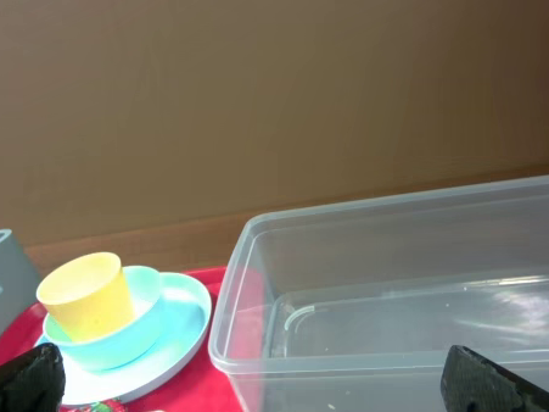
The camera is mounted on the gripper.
Q: How far must the arm move sideways so the gripper is aligned with the mint bowl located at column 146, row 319? [inches]
A: 3.8 inches to the left.
Q: Is the mint bowl beyond where the jaws end up after a 10 inches advance along their pointing direction?
A: Nope
